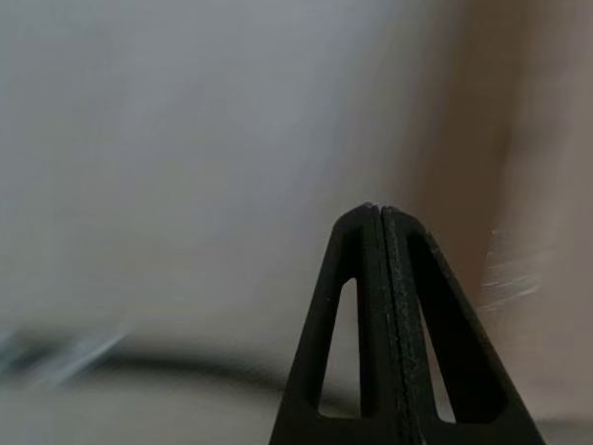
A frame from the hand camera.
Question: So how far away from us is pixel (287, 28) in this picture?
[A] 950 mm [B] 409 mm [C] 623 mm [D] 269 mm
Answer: B

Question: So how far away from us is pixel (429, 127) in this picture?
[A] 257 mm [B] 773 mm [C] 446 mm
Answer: C

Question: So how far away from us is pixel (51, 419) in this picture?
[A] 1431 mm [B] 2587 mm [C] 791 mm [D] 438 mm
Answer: D

